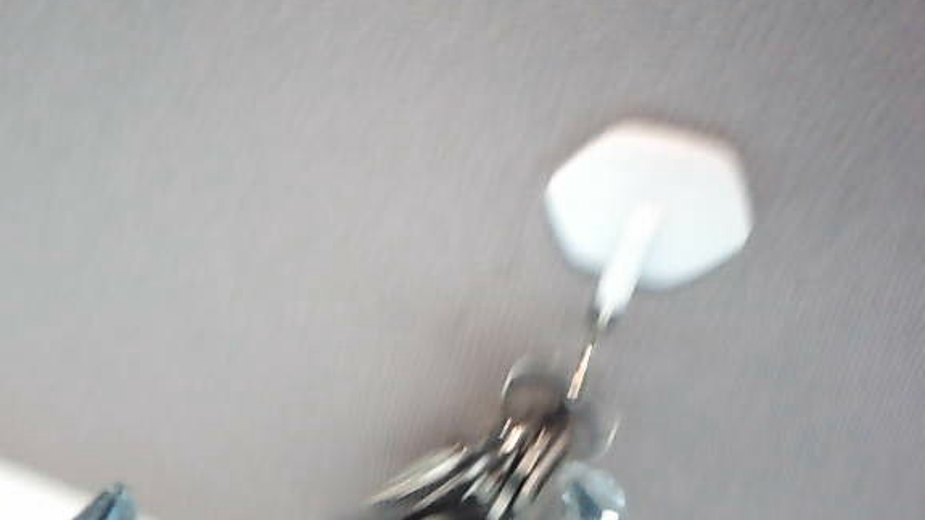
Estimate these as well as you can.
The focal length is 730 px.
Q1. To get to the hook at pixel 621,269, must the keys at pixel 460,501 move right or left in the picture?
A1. Right.

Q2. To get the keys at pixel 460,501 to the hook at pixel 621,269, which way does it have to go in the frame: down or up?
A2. Up.

